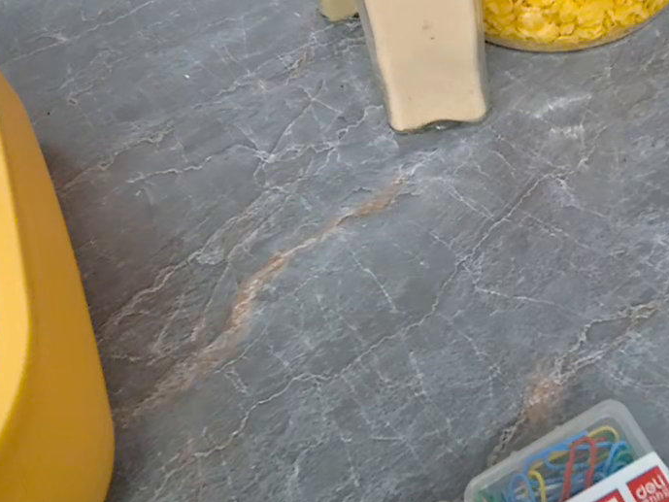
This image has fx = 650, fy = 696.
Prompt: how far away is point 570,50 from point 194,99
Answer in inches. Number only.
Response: 6.7

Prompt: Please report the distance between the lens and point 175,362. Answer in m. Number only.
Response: 0.248

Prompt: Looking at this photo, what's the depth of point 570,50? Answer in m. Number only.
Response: 0.275

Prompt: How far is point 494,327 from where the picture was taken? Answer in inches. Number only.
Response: 8.6

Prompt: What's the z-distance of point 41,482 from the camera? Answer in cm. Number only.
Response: 18.2

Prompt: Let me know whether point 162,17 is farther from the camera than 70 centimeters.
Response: Nope.

